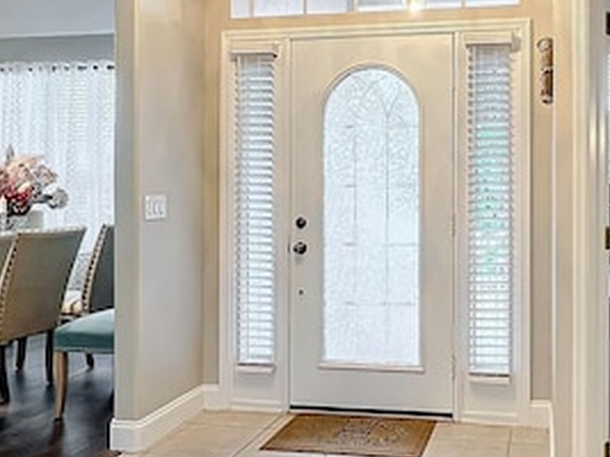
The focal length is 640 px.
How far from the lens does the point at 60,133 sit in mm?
6693

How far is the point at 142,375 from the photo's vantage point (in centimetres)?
340

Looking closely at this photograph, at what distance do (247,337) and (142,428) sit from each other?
713 mm

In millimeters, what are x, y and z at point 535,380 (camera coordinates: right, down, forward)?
(1220, 801, 3242)

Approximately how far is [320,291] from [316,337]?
0.26 m

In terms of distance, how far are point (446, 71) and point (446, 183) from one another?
59cm

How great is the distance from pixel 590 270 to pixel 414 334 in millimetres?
1422

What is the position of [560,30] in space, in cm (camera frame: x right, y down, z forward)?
(101, -79, 236)

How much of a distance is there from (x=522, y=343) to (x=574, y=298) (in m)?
1.03

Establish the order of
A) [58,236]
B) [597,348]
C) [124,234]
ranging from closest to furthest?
[597,348] < [124,234] < [58,236]

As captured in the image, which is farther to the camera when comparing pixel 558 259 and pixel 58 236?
pixel 58 236

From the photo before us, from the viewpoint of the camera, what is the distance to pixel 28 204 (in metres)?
4.98

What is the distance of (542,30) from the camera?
10.1ft

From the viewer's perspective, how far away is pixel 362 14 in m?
3.46

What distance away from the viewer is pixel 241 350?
3.85 meters

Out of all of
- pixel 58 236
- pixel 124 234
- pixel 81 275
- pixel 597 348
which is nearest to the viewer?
pixel 597 348

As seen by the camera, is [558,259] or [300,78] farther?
[300,78]

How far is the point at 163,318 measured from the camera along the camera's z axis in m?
3.53

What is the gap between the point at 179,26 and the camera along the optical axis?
3561mm

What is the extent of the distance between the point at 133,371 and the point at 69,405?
3.47 ft

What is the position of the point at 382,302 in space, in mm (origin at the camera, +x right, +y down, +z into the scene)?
(449, 402, 3547)

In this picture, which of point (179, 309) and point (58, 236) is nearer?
point (179, 309)

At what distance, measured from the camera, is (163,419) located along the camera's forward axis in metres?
3.53
